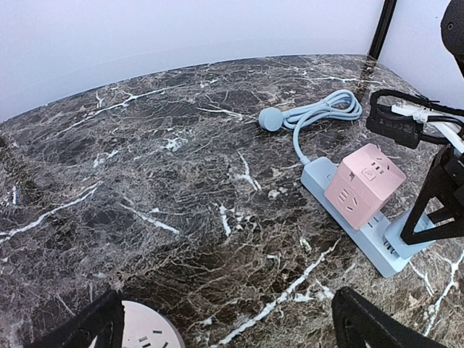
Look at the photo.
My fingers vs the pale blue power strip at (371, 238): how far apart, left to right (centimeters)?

Right 15.6 centimeters.

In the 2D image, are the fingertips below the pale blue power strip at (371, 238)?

Yes.

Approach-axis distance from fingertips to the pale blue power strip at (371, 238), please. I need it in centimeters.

12.4 centimeters.

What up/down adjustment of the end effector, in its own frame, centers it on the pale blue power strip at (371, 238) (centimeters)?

Down 7.2 centimeters.

